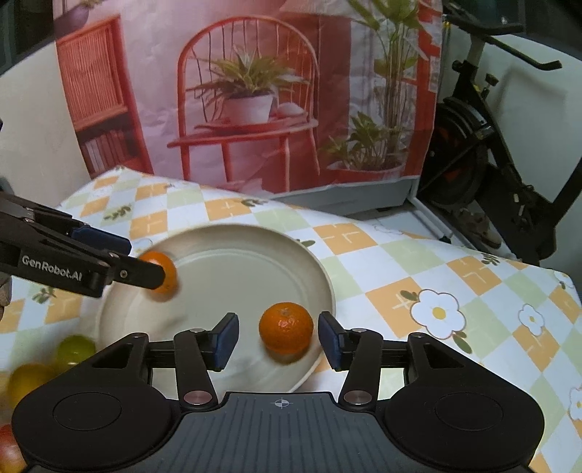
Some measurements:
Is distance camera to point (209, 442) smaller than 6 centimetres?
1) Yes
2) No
1) Yes
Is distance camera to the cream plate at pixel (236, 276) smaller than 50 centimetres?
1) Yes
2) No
1) Yes
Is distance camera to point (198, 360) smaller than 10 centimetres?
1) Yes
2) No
1) Yes
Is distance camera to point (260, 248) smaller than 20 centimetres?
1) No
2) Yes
1) No
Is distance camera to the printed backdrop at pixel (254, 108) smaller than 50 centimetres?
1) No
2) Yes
1) No
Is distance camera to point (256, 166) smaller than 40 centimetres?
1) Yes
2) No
2) No
